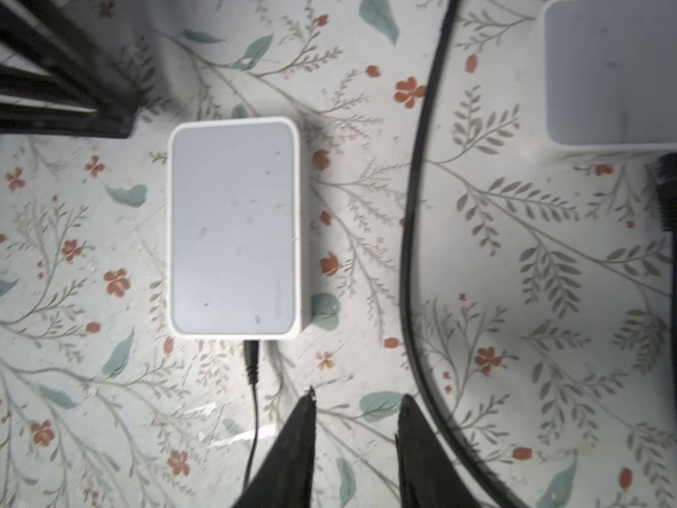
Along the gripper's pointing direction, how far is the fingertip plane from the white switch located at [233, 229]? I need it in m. 0.071 metres along the approach axis.
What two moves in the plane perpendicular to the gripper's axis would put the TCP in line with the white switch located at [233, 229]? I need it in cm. Go 6.0 centimetres left and 3.1 centimetres up.
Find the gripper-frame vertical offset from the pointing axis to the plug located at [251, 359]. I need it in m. You'd move 0.029 metres down.
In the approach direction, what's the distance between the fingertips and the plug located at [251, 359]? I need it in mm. The plug located at [251, 359]: 49 millimetres.
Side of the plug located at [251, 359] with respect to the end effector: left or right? The answer is left.
